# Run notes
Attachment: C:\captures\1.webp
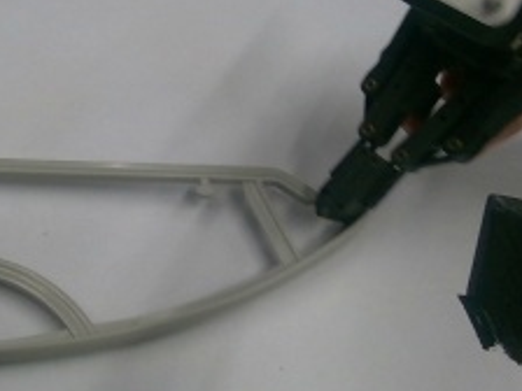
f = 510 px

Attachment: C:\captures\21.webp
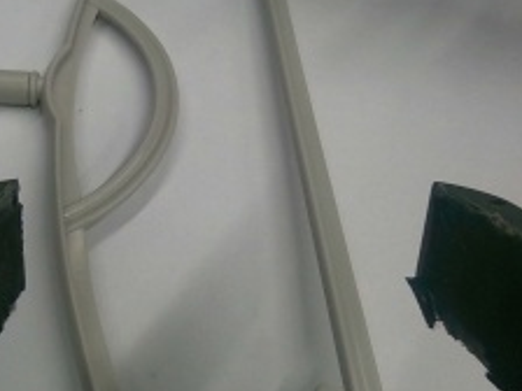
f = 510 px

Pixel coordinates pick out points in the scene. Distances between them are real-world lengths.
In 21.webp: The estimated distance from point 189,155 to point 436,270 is 121 mm.
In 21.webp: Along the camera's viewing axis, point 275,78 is 238 mm out.
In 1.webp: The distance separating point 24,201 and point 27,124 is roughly 57 mm.
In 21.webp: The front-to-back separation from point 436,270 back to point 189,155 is 101 mm.
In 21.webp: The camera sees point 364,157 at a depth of 226 mm.
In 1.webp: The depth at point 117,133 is 291 mm.
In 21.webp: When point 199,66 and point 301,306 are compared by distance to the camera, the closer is point 301,306.
